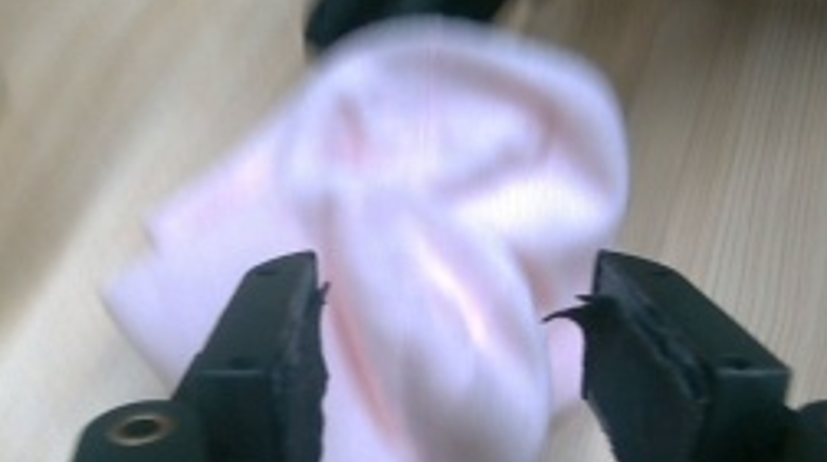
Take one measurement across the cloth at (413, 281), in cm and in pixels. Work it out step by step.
Physical size: about 8.9 cm
Edges: (265, 121), (547, 427)
Size in the image = sqrt((547 - 265)^2 + (427 - 121)^2) = 416 px
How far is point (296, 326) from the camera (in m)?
0.088
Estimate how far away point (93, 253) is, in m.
0.179
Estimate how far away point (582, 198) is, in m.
0.148
